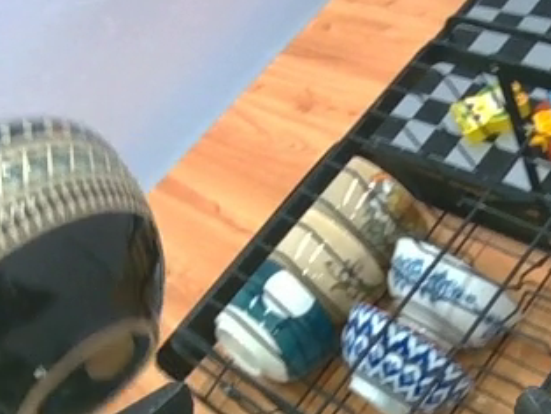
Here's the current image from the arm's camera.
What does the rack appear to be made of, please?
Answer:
Black metal wire
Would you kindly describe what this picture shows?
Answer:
Several patterned bowls lie on their sides in a black wire rack on a wood-look surface, with a large dark bowl close to the camera on the left and small yellow items on a checkered surface at the upper right.
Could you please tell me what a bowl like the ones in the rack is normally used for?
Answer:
It is normally used for holding and serving food such as rice or soup.
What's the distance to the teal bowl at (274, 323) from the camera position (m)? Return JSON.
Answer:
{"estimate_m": 0.609}
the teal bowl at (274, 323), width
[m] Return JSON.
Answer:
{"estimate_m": 0.095}
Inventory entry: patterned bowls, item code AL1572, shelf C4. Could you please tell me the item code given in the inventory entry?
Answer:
AL1572
